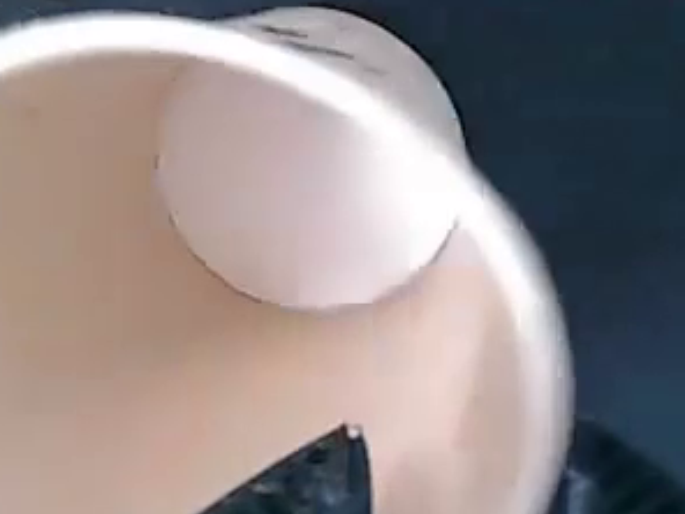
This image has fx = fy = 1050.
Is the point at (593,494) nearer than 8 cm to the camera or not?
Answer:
No.
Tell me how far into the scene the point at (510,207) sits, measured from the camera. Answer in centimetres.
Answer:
About 18.1 cm.
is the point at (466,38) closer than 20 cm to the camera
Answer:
Yes.
